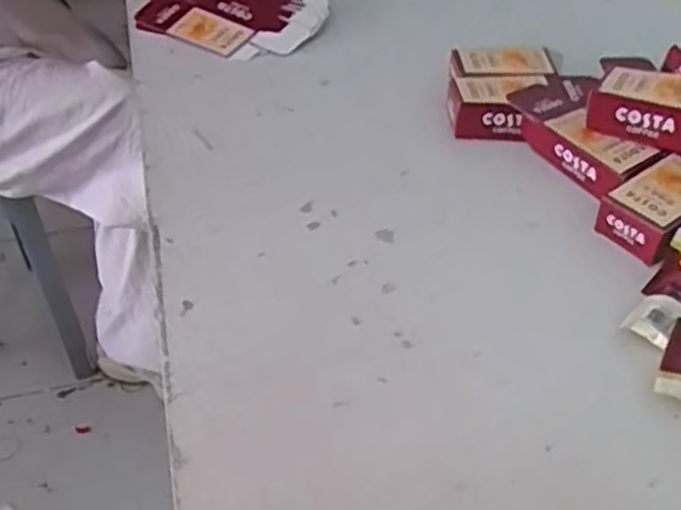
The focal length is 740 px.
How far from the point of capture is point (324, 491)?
0.423 meters

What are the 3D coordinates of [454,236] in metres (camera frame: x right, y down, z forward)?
(0.088, -0.015, 0.573)

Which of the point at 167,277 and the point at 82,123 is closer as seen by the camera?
the point at 167,277

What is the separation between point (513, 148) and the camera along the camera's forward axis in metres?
0.657

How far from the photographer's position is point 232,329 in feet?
1.695

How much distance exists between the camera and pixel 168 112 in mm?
742

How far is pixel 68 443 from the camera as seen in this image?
1311 millimetres

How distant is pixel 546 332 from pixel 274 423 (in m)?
0.197

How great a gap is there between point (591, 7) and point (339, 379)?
65.4 centimetres

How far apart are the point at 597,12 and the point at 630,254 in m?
0.478

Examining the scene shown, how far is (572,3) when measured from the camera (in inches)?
35.33

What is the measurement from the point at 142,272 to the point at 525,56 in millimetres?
668

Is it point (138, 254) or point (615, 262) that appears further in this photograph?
point (138, 254)

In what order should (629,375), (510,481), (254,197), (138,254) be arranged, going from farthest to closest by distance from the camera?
(138,254) → (254,197) → (629,375) → (510,481)

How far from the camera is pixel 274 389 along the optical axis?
0.473 metres

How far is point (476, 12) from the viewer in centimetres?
87.0

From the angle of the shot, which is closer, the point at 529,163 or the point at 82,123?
the point at 529,163

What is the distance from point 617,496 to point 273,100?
0.458 meters

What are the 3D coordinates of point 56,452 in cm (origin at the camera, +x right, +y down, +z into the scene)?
(-48.8, 34.0, 129.7)

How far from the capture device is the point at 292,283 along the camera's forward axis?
21.37 inches

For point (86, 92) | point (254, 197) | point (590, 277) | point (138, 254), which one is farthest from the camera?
point (138, 254)

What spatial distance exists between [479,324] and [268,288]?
0.509 ft

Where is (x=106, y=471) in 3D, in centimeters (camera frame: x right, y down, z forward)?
(-39.1, 36.4, 125.8)
